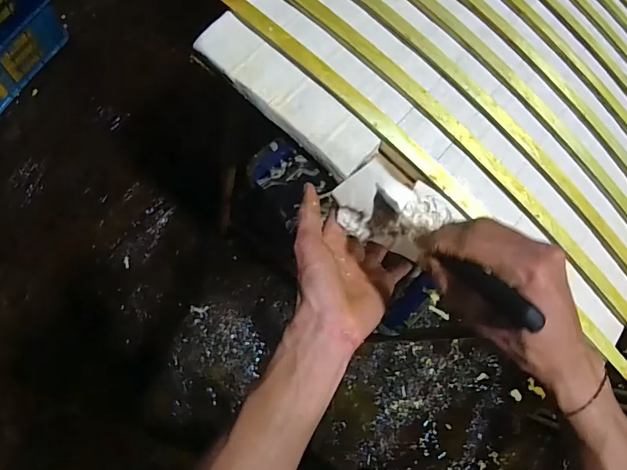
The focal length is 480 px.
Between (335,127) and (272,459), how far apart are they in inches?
10.68

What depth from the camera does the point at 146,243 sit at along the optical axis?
1.299 meters

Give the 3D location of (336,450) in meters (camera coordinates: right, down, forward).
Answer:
(0.055, 0.609, 1.274)

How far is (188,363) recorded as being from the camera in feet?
4.123

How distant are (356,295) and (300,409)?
104mm

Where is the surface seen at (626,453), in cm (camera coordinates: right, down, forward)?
(21.8, 15.2, 26.2)

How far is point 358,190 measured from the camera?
0.403 m

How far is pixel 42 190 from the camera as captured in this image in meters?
1.255

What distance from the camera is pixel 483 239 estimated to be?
287 millimetres

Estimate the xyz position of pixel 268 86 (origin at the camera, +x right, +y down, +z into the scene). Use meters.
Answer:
(-0.041, -0.128, 0.404)

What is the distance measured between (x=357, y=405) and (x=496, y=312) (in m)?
1.136

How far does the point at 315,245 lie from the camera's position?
383 millimetres

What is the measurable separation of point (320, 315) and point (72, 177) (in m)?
1.211

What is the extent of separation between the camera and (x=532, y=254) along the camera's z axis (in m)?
0.273

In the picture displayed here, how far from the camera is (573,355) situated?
0.277 meters

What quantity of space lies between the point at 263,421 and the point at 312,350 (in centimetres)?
6.5

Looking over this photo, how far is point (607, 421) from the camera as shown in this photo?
267 mm
